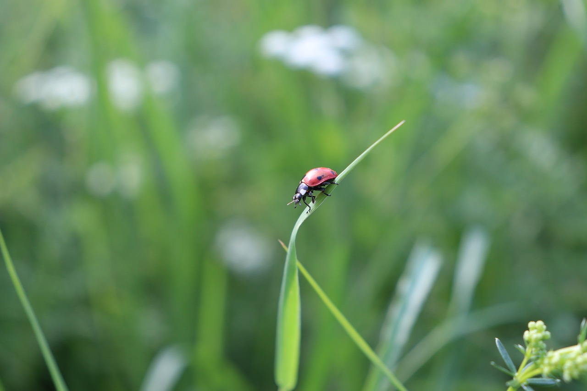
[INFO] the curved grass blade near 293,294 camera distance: 4.6in
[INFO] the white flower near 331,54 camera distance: 7.4in
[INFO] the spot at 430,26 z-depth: 8.6in
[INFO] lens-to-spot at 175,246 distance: 8.7in
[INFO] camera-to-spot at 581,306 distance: 7.7in
